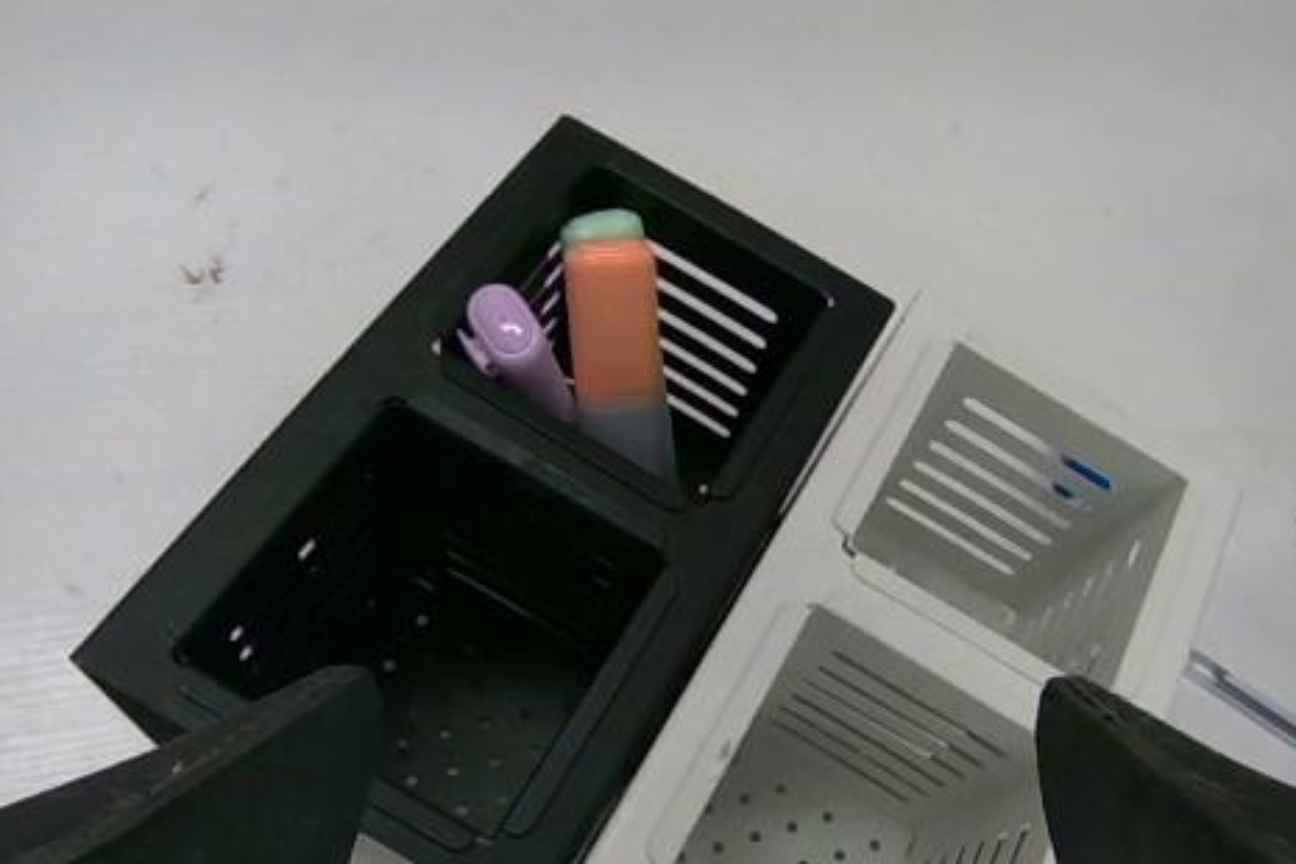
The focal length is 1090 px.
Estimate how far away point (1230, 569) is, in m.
0.45
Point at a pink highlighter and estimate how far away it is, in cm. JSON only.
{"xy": [508, 344], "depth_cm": 25.4}
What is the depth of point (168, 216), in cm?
40.2
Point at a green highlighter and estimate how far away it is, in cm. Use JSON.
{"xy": [614, 224], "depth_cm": 28.9}
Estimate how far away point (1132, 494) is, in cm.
30.9
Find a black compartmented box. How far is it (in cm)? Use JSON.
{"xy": [422, 530], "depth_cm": 30.8}
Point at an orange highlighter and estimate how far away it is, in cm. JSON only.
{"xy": [614, 294], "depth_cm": 27.8}
